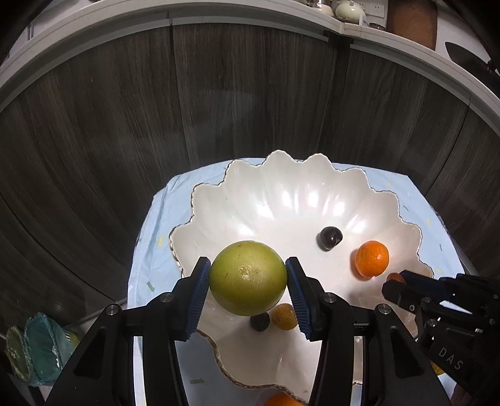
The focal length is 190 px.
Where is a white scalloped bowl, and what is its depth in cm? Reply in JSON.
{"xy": [281, 200], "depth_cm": 25.8}
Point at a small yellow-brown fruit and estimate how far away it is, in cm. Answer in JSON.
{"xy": [284, 317], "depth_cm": 15.3}
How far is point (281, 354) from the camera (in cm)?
14.1
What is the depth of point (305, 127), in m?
0.506
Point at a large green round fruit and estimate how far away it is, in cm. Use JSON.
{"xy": [248, 278], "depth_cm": 9.4}
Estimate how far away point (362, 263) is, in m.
0.185
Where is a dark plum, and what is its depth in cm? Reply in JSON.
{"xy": [330, 239], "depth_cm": 21.2}
